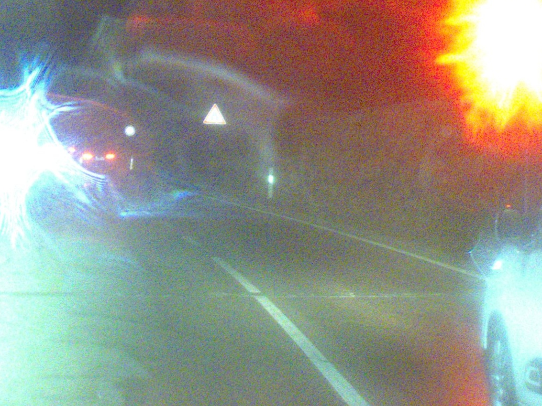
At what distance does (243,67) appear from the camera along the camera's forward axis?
59.6m

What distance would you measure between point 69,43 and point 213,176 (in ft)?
63.4

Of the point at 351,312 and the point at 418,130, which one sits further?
the point at 418,130

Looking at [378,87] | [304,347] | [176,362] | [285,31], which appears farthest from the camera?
[285,31]

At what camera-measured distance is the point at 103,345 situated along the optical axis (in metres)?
12.9

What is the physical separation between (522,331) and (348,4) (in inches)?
1740

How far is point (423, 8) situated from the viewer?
1828 inches

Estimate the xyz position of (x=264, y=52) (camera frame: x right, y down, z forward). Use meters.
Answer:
(-0.24, -5.44, 59.56)

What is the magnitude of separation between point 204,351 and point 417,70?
3761 centimetres

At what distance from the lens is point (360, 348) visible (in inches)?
513

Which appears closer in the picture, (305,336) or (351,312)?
(305,336)

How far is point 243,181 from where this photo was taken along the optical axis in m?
59.8

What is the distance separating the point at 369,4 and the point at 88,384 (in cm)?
4181

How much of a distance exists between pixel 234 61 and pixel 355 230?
28.7 m

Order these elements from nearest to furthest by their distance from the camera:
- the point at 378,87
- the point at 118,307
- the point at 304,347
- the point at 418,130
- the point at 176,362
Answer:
the point at 176,362, the point at 304,347, the point at 118,307, the point at 418,130, the point at 378,87

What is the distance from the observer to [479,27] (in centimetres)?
4240

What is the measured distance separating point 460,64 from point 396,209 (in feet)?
38.2

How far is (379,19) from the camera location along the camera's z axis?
174ft

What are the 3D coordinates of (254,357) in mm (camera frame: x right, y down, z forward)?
(-124, 1139, 12153)

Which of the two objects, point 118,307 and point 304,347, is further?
point 118,307

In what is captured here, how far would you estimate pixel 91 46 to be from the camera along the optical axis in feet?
134

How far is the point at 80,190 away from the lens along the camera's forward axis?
1621 inches

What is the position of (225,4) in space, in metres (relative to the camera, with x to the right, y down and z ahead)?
(-1.67, -7.17, 59.42)
